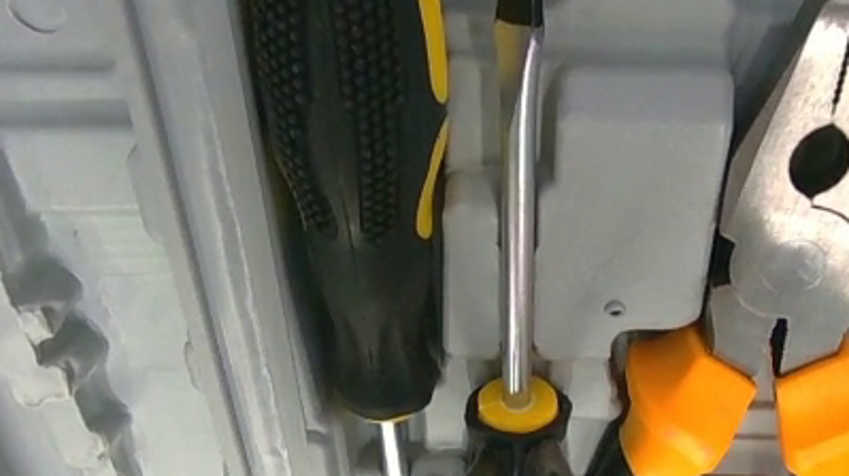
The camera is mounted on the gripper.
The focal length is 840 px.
How far left or right should I steer the arm to line up with the orange-handled pliers at (786, 326)?
right 1.5 inches
Q: how far are the fingertips from the slim screwdriver at (513, 402)?
roughly 0.9 inches
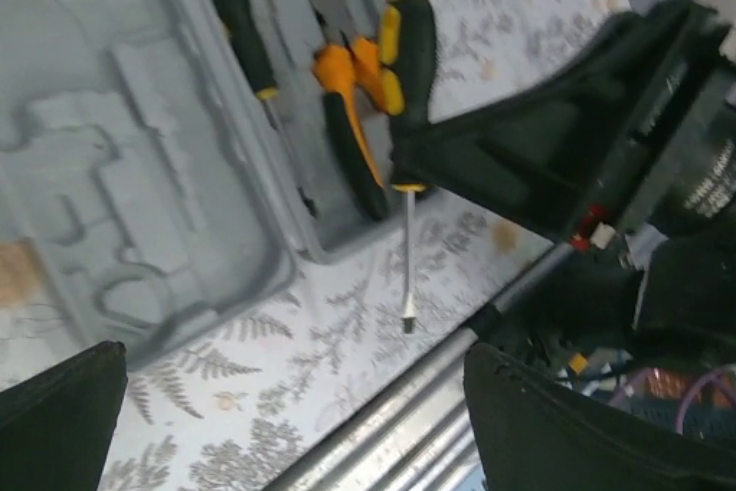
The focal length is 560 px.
How far left or right should I steer the arm to line up with the metal rail at (418, 422)?
right 3.2 inches
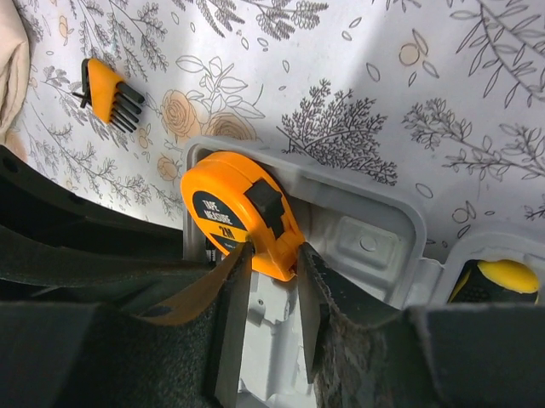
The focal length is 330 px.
How far left or right should I steer the arm to line up with the yellow-capped screwdriver at (502, 275)?
right 3.1 inches
